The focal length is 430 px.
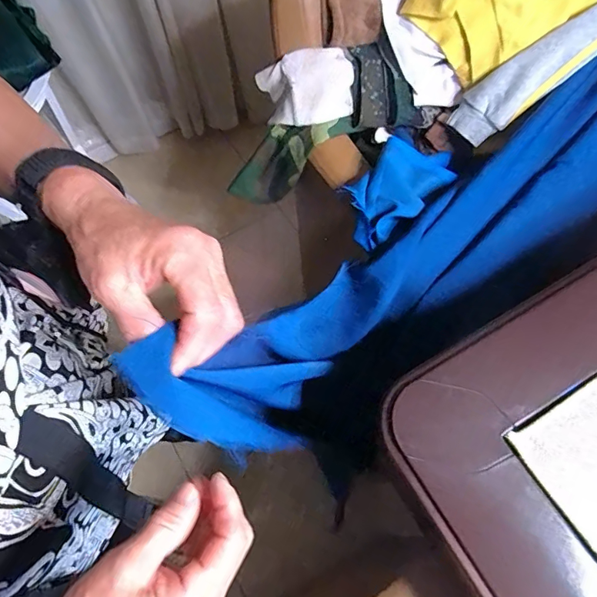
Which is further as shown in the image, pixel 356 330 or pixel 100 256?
pixel 356 330

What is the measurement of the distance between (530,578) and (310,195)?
0.66 m

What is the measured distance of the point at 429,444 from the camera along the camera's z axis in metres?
0.35

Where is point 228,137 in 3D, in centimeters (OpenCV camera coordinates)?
(-23.5, -53.9, 143.6)

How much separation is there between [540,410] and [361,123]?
0.48 m

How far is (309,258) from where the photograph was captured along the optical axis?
945 mm

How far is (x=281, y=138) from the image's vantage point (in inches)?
26.24

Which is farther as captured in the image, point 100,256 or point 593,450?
point 593,450

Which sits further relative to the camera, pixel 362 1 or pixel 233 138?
pixel 233 138

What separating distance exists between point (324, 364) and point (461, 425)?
0.16 m

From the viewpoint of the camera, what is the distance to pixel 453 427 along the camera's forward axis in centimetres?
34.8

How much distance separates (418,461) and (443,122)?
0.51 m

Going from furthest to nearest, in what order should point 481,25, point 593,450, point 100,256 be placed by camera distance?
point 481,25, point 593,450, point 100,256

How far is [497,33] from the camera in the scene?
0.55 m

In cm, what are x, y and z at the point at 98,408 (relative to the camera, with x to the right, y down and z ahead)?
(-16.8, 9.2, 36.0)

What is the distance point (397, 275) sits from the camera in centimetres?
51.8

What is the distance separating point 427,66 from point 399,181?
0.617ft

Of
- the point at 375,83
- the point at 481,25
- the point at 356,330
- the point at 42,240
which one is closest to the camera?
the point at 42,240

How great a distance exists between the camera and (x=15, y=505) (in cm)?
28.7

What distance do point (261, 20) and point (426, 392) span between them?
108.8 cm

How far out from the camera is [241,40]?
116.4cm

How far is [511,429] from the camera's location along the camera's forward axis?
0.34 m

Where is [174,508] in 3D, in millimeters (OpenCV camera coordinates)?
(-69, 117, 240)
